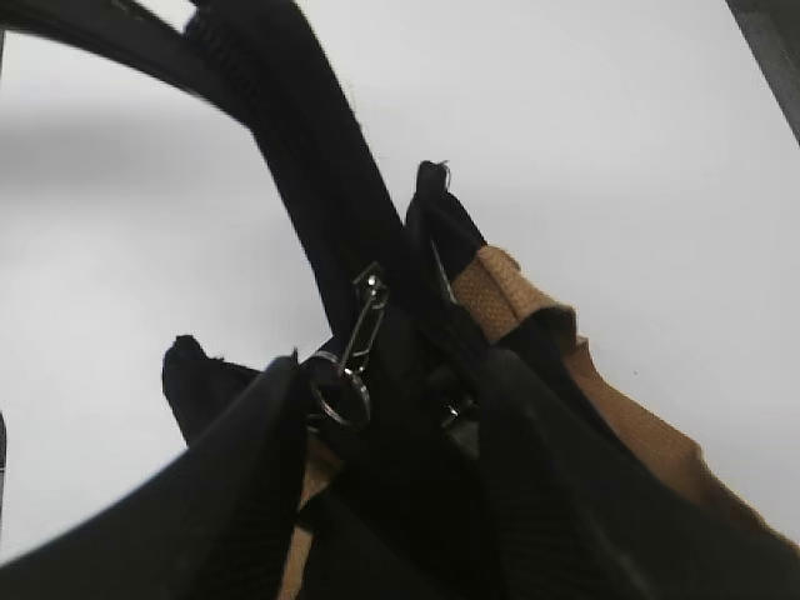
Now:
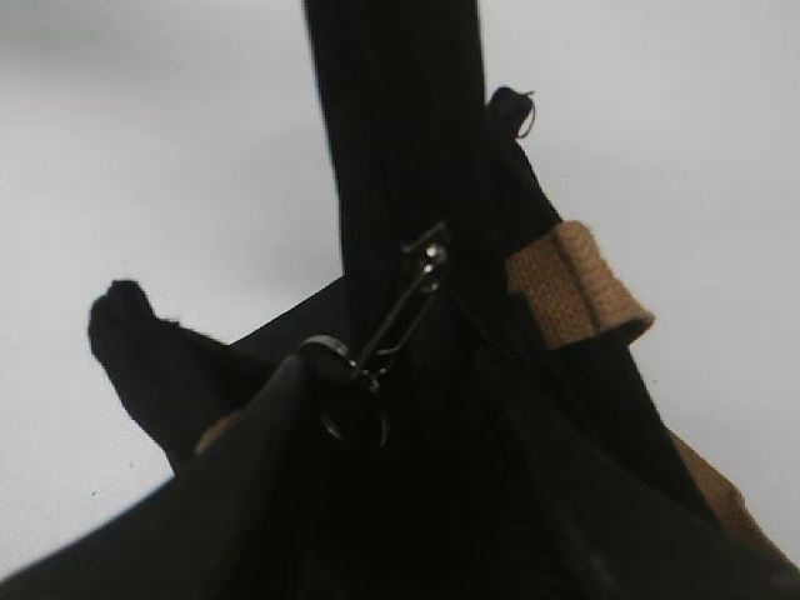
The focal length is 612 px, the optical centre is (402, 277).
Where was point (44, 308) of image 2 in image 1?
[105, 391]
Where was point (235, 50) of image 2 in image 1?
[231, 158]
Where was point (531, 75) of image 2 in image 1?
[478, 136]
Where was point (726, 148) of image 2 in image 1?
[653, 167]
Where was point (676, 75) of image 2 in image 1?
[601, 115]
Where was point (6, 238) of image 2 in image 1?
[67, 339]
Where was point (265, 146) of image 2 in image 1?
[267, 231]
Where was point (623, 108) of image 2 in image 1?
[559, 149]
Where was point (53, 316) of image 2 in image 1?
[113, 397]
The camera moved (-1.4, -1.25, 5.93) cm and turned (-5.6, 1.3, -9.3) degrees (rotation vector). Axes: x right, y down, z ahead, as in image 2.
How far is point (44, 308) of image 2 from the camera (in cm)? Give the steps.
In image 1: (105, 391)
Lens distortion: small
Without the rotation = (105, 391) rotated by (5.6, -1.3, 9.3) degrees = (81, 281)
Shift in x = 81 − 44 = 37 px
Pixels from centre = 81 − 402 = -321 px
Depth = (focal length × move right − pixels from centre × move ahead) ÷ shift = (612 × (-1.4) − (-321) × 5.93) ÷ 37 = (-856.8 − (-1903.53)) ÷ 37 = 1046.73 ÷ 37 = 28.3 cm
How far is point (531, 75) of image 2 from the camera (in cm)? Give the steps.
In image 1: (478, 136)
Lens distortion: small
Without the rotation = (478, 136) rotated by (5.6, -1.3, 9.3) degrees = (493, 86)
Shift in x = 493 − 531 = -38 px
Pixels from centre = 493 − 402 = 91 px
Depth = (focal length × move right − pixels from centre × move ahead) ÷ shift = (612 × (-1.4) − 91 × 5.93) ÷ (-38) = (-856.8 − 539.63) ÷ (-38) = -1396.43 ÷ (-38) = 36.7 cm
